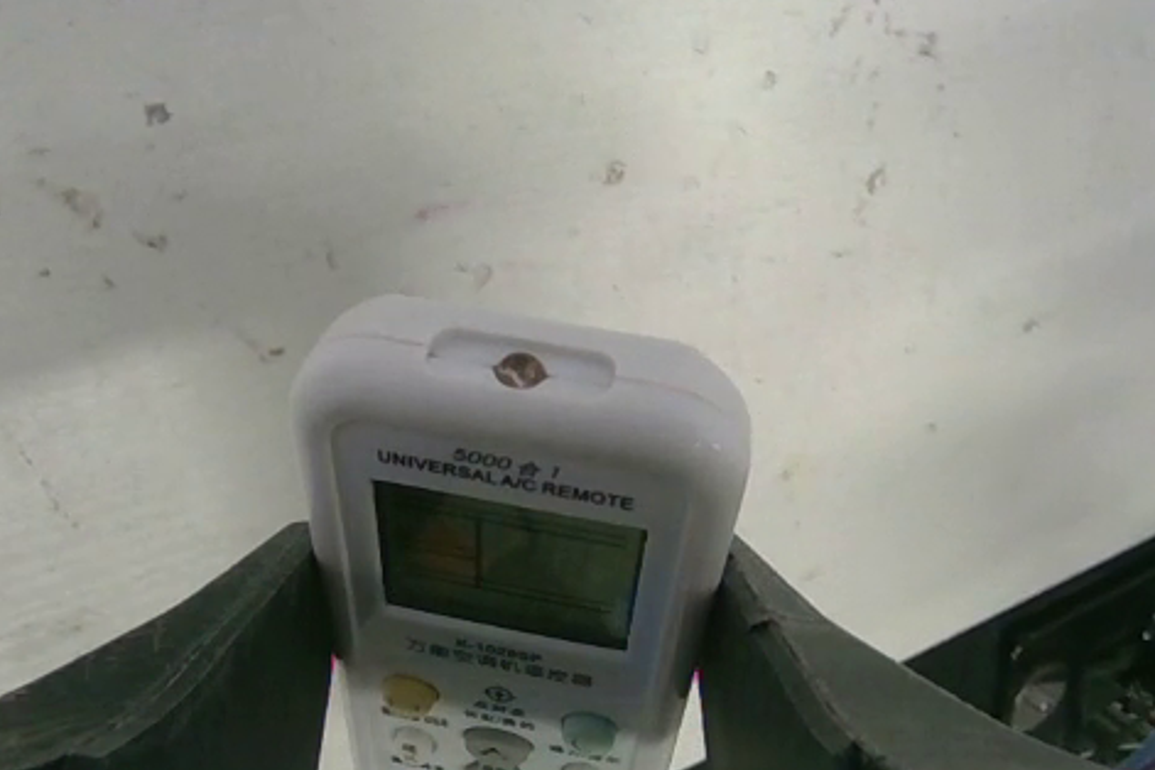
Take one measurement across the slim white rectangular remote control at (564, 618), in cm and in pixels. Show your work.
True size ~ 4.6 cm
Edge pixels: (323, 570), (696, 645)
Size in pixels = sqrt((696 - 323)**2 + (645 - 570)**2) = 380 px
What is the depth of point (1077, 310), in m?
0.33
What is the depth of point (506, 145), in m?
0.21
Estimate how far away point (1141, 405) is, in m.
0.37
